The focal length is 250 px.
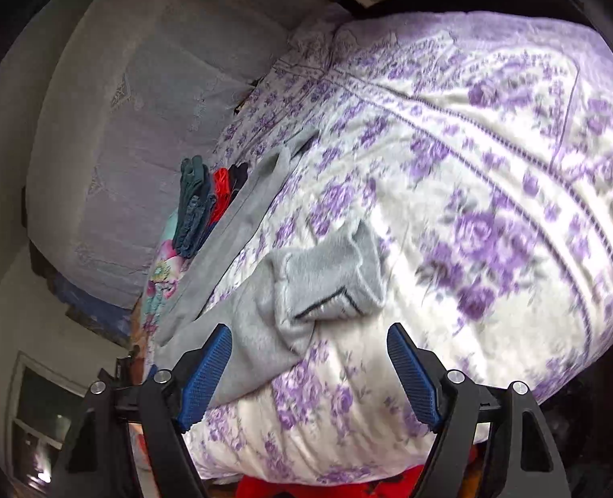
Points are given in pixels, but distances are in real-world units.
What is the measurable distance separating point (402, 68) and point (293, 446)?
41.6 centimetres

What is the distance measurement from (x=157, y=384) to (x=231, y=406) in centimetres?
19.0

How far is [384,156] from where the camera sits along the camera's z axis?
0.614ft

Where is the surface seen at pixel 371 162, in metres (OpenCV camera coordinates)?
(0.055, -0.075, 0.198)

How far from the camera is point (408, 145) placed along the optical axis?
0.552ft

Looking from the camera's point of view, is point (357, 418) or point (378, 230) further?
point (378, 230)

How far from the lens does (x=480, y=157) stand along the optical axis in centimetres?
11.5

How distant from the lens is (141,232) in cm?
103.4

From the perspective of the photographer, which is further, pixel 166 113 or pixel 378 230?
pixel 166 113

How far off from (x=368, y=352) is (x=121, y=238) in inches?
52.56

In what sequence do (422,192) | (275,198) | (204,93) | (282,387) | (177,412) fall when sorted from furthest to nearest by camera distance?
(204,93) > (275,198) > (282,387) > (422,192) > (177,412)

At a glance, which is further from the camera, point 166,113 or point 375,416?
point 166,113

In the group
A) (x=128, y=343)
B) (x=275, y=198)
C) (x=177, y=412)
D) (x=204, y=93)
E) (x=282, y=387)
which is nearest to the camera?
(x=177, y=412)

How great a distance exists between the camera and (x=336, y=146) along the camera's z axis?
0.274 metres

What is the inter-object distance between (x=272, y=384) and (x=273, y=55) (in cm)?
90.4

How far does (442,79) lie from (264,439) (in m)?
0.360

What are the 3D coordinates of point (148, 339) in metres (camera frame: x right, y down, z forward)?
(-0.733, 0.404, 0.907)

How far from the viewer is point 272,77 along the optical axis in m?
0.658

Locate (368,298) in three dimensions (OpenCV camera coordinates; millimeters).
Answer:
(34, 27, 132)

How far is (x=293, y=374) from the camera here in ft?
0.532

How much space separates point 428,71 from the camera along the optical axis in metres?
0.192

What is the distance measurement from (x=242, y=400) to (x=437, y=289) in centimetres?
20.1

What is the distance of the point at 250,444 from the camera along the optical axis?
165 millimetres
